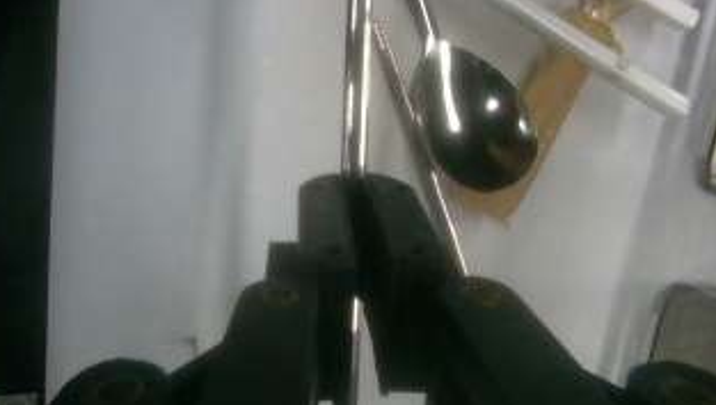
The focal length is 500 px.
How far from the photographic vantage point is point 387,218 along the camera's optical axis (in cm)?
8.5

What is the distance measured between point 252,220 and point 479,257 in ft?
0.287

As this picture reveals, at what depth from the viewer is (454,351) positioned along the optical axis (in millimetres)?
66

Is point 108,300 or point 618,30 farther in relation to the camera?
point 618,30

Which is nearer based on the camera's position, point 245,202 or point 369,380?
point 245,202

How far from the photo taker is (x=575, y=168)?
0.655ft

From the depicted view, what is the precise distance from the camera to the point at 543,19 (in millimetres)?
161

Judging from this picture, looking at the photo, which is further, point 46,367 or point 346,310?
point 46,367

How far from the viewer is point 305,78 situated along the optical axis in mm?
159

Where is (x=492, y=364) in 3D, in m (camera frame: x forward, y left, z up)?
(0.058, -0.015, -0.018)

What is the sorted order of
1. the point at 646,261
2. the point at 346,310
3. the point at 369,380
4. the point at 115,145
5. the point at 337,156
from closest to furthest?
1. the point at 346,310
2. the point at 115,145
3. the point at 337,156
4. the point at 369,380
5. the point at 646,261

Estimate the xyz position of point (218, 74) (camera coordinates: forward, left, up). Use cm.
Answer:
(15.0, 4.4, 4.0)

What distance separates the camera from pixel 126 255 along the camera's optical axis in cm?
15.4

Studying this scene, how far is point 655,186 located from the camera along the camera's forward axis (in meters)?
0.214

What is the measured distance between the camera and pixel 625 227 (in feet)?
0.701

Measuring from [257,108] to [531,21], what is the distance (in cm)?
9.1

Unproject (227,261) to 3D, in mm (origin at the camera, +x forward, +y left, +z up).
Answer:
(165, 44, -20)

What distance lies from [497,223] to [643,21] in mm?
93

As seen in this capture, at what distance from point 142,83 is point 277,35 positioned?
0.145ft

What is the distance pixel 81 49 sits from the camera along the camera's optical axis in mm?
136

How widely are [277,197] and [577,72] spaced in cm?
11.2

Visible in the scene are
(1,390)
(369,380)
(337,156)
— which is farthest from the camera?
(1,390)
